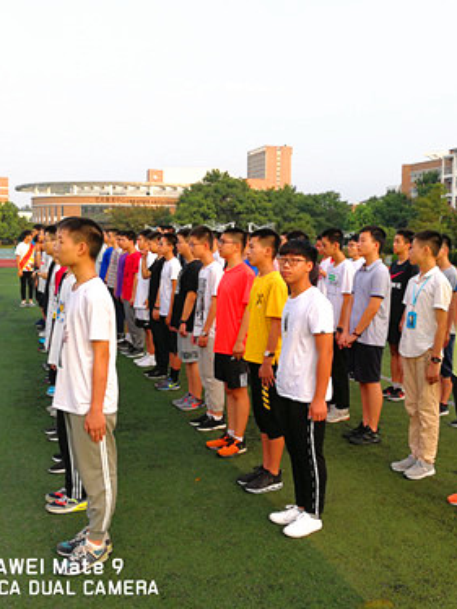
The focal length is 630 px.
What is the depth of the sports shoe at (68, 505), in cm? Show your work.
Edges: (44, 507), (87, 501)
Actual size across the view ≈ 25.5 cm
Size in pixels = √((87 − 44)² + (507 − 501)²) = 43 px
Distance from the camera = focal length × actual size ÷ size in pixels = 630 × 25.5 ÷ 43 = 373.6 cm
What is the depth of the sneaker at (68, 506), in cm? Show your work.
Edges: (44, 507), (87, 501)
Actual size across the view ≈ 25.5 cm
Size in pixels = √((87 − 44)² + (507 − 501)²) = 43 px
Distance from the camera = focal length × actual size ÷ size in pixels = 630 × 25.5 ÷ 43 = 373.6 cm
